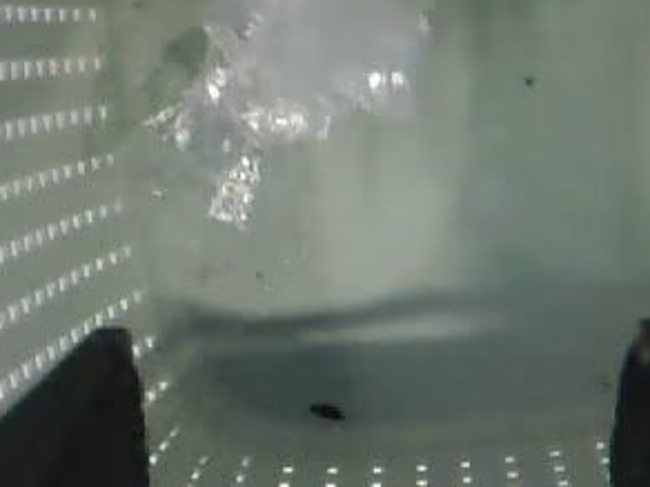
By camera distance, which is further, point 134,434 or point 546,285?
point 546,285

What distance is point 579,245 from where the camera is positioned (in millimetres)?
245

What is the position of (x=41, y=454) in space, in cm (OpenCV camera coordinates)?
(-2.3, 1.7, 9.3)

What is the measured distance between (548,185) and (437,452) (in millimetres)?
65

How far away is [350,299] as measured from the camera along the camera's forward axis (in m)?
0.25

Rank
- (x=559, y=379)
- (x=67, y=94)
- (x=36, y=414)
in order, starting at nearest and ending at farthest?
(x=36, y=414)
(x=67, y=94)
(x=559, y=379)

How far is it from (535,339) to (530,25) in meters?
0.07

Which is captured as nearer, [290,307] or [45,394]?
[45,394]

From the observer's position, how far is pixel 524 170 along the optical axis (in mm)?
243

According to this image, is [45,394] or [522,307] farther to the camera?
[522,307]

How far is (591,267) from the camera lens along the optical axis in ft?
0.81

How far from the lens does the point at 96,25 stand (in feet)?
0.79

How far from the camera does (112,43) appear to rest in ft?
0.80

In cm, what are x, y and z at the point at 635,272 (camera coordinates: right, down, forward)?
(7.0, 0.7, 24.5)

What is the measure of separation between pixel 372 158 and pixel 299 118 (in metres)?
0.02

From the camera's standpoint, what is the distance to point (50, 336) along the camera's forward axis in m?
0.21

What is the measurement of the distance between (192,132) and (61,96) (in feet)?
0.11

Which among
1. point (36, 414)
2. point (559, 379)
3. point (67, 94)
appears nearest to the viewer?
point (36, 414)

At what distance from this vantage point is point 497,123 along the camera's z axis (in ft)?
0.79

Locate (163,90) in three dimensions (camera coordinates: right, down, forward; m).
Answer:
(-0.036, -0.035, 0.247)

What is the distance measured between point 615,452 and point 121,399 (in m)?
0.05

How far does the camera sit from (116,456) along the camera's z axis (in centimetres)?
10.9

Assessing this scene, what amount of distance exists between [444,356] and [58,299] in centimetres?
8.8
